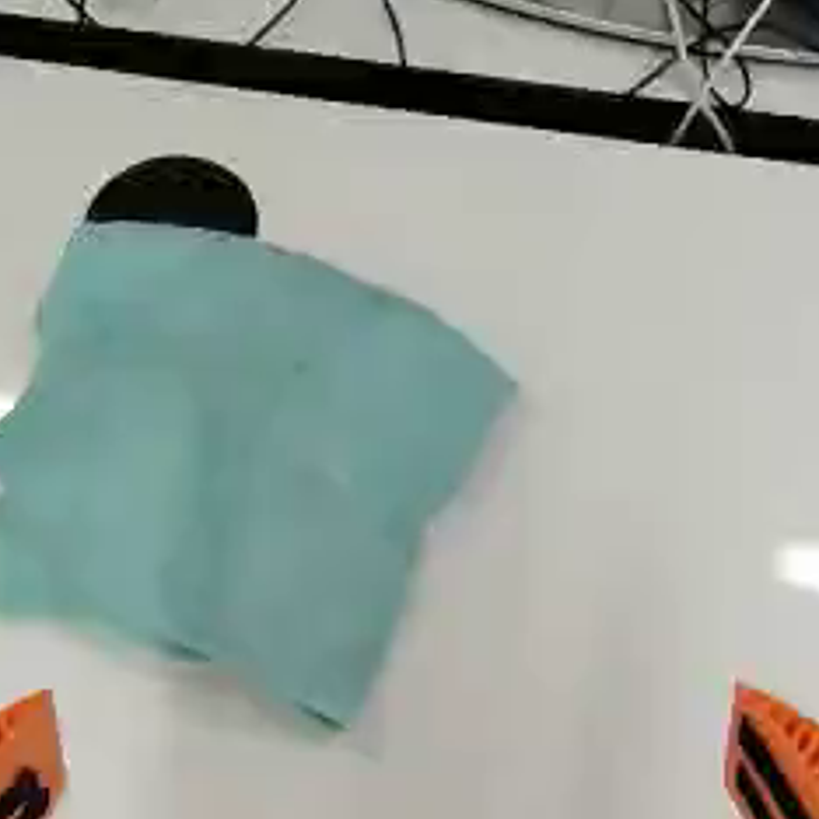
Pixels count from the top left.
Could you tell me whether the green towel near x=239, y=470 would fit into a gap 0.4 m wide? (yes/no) yes
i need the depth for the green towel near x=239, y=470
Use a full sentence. The green towel near x=239, y=470 lies at roughly 0.35 m from the camera.
